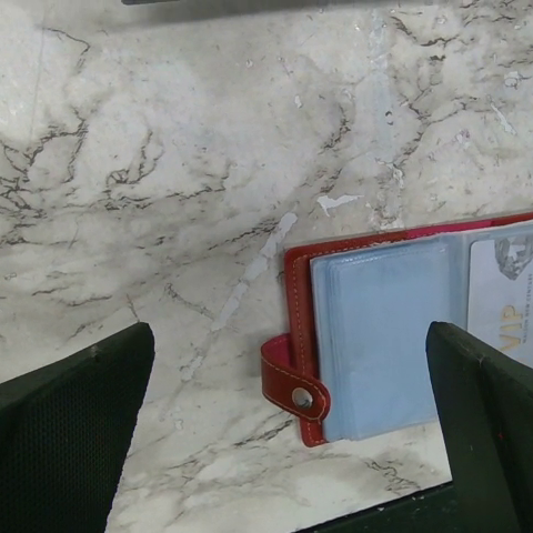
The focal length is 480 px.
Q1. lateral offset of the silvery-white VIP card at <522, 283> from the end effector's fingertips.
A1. 0.111 m to the right.

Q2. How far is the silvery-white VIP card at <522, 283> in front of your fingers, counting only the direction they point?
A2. 0.065 m.

